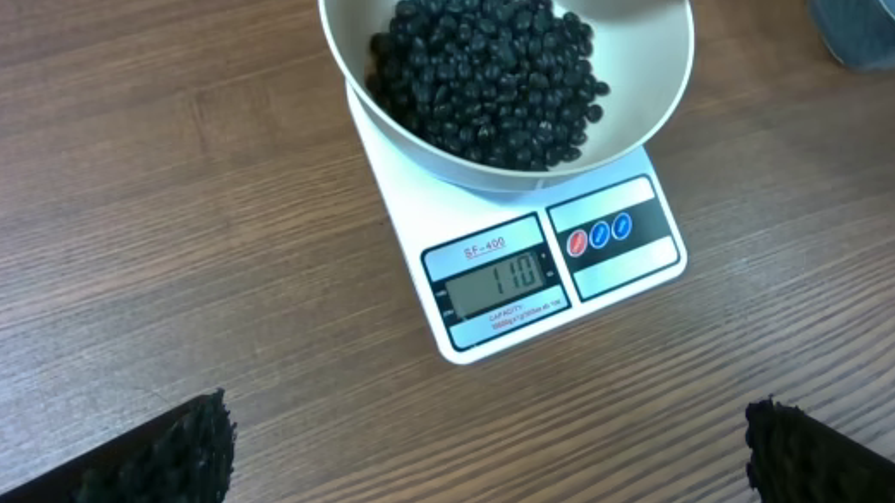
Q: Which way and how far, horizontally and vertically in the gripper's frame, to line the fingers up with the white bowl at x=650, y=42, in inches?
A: Right 2.9 inches, up 1.4 inches
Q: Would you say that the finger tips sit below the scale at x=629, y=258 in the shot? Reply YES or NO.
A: YES
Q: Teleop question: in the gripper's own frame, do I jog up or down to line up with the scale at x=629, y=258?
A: Down
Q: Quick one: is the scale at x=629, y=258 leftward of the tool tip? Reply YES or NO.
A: NO
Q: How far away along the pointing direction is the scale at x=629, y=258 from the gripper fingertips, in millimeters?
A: Approx. 204 millimeters
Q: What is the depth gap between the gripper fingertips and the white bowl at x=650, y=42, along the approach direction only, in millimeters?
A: Approx. 227 millimeters
